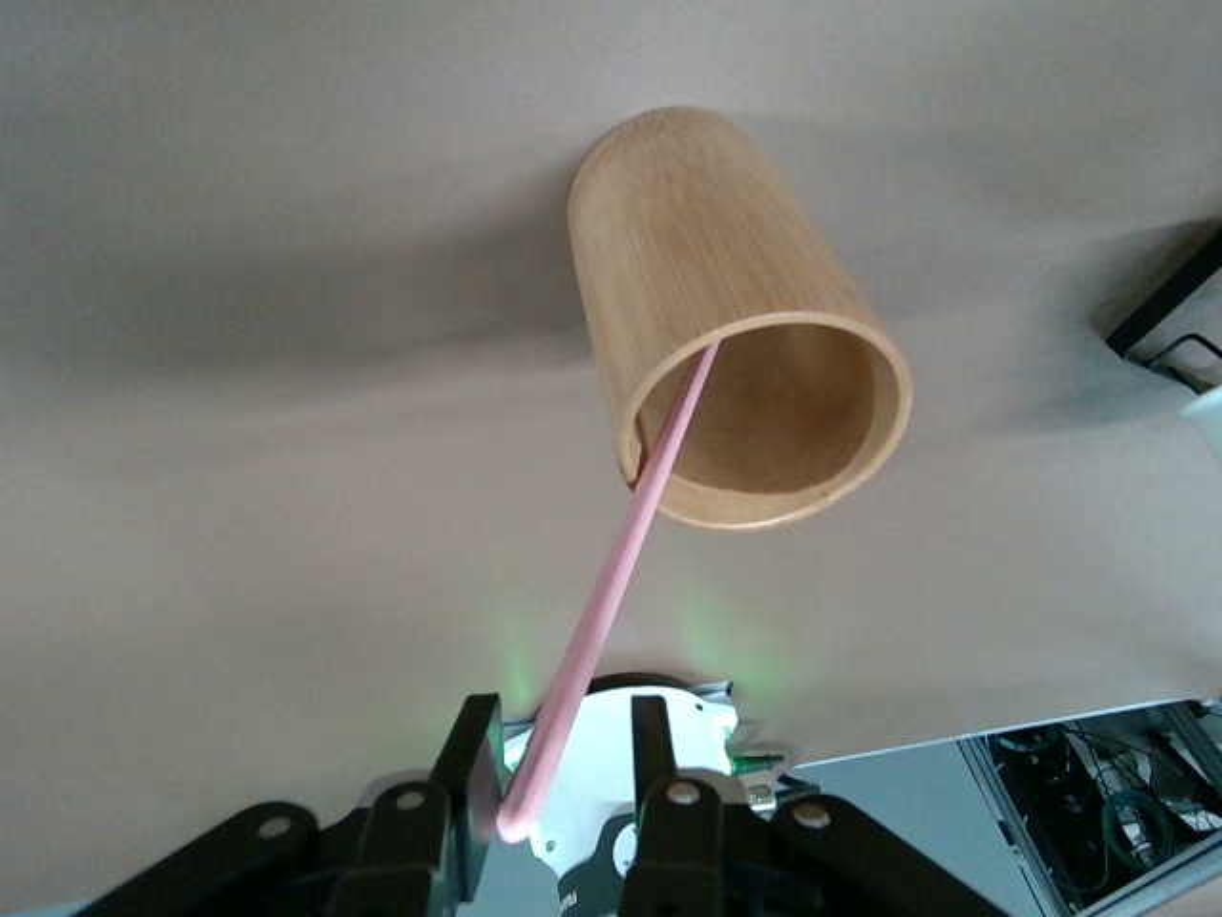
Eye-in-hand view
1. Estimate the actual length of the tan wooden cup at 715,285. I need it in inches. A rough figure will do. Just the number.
6
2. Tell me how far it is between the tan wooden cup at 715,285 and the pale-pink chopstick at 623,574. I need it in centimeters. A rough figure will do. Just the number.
7
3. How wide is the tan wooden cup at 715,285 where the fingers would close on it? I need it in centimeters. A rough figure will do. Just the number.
7
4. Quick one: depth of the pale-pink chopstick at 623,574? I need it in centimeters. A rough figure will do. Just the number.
18
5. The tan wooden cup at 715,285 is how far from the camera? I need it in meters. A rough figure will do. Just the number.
0.18
